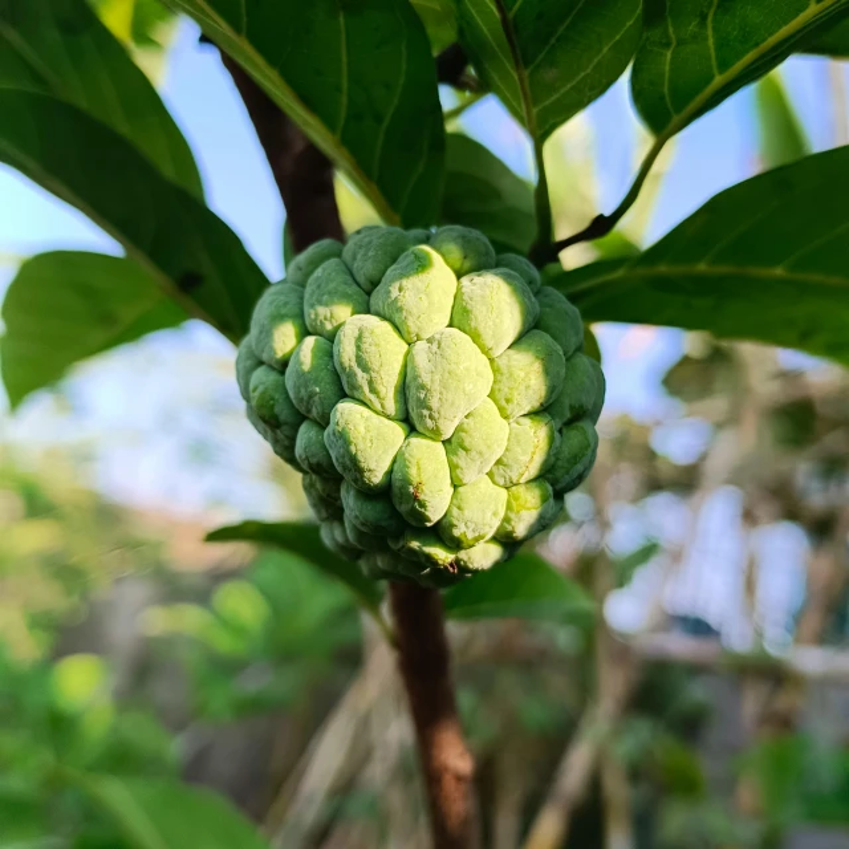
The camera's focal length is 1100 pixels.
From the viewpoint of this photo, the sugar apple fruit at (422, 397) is twenty centimetres away.
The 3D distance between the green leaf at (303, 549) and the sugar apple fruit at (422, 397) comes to eight centimetres.
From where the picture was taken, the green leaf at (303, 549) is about twenty-seven centimetres away.
